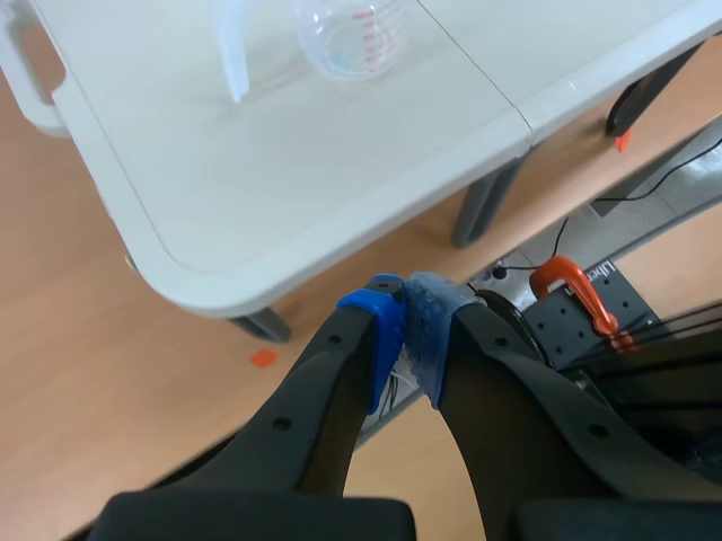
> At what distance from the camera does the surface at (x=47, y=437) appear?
46.6 centimetres.
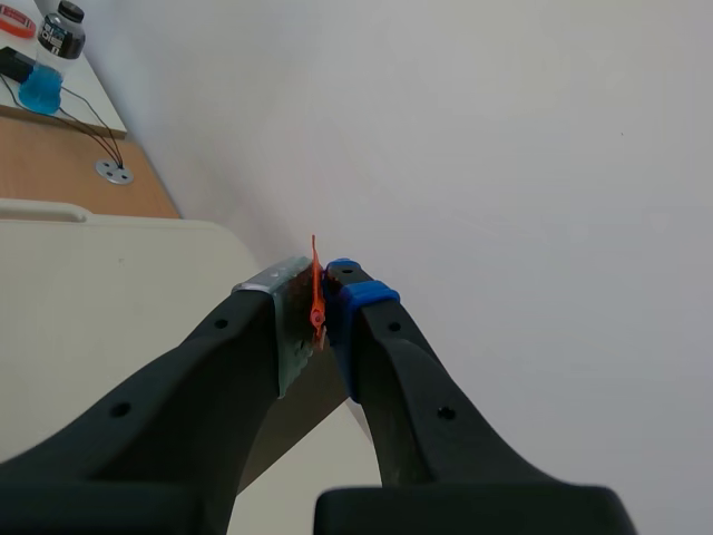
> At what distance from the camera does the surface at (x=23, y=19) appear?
101.0 centimetres.
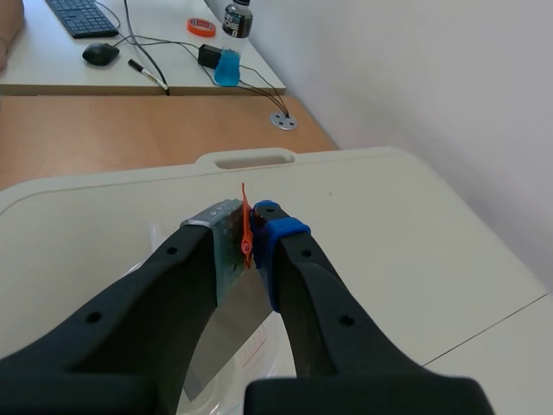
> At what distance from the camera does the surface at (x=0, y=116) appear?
62.2 centimetres.
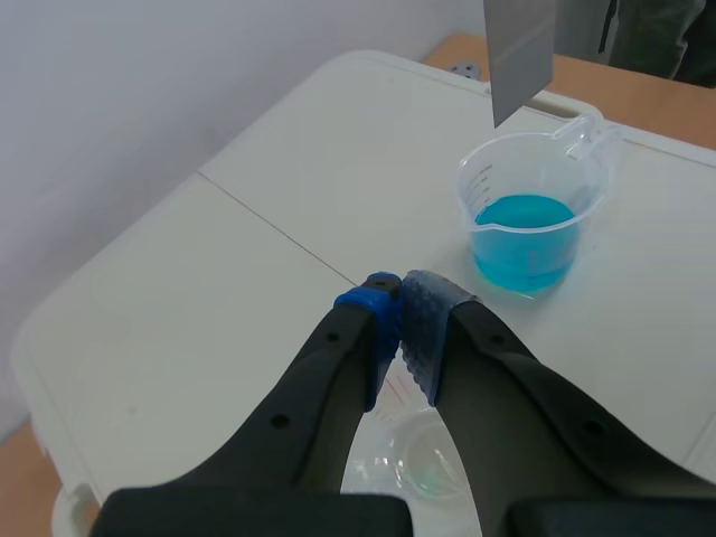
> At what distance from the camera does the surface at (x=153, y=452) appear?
33.8 centimetres.
